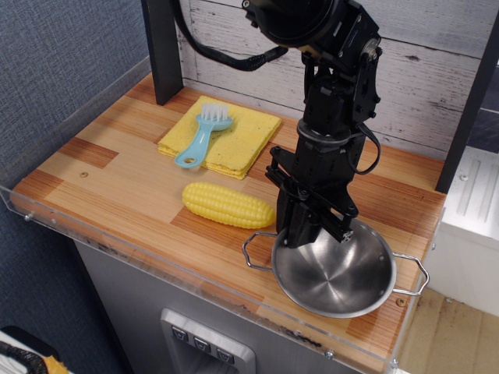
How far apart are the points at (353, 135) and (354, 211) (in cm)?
5.7
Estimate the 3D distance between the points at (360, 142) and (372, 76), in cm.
5.9
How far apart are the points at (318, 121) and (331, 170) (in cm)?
4.4
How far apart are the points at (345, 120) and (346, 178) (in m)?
0.059
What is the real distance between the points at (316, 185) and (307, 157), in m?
0.024
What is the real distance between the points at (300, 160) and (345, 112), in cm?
5.4
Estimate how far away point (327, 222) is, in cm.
36.7
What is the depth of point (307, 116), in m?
0.346
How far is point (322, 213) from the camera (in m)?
0.372
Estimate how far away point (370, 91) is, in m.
0.332
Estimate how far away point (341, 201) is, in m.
0.358
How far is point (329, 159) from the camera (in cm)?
35.5
